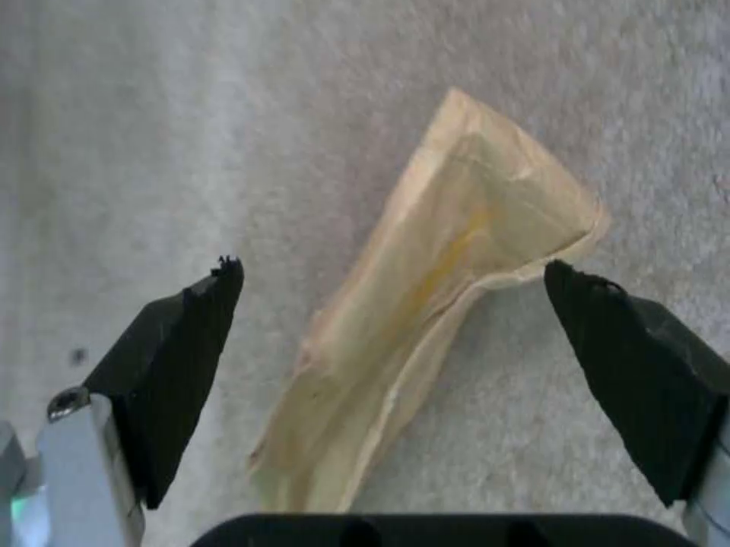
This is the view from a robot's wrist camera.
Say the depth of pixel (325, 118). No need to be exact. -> 0.23 meters.
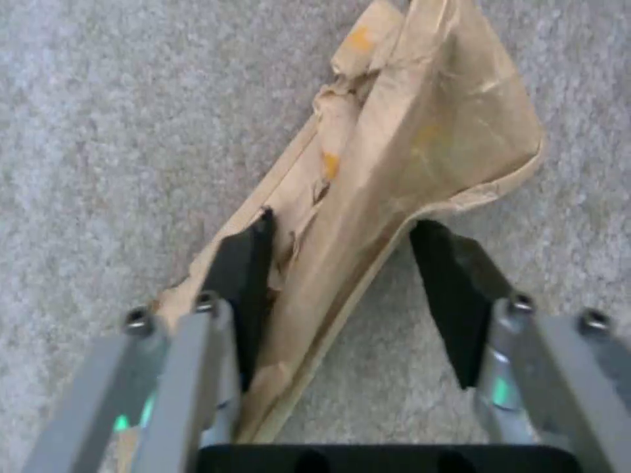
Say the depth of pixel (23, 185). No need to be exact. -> 0.14 meters.
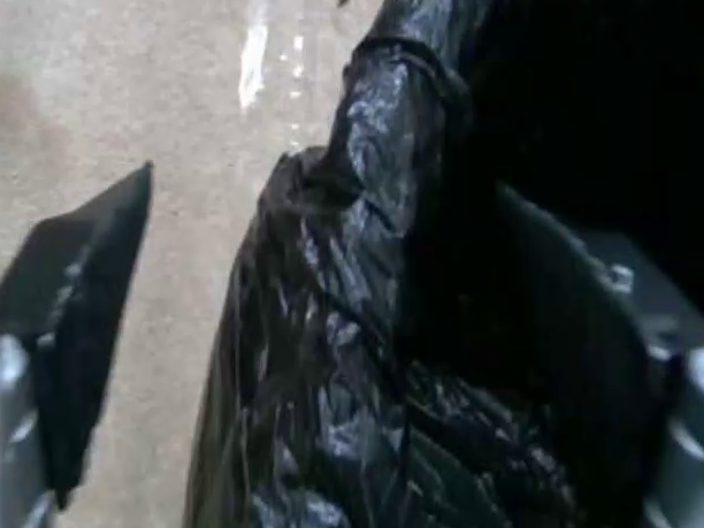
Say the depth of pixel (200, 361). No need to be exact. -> 0.33 meters.
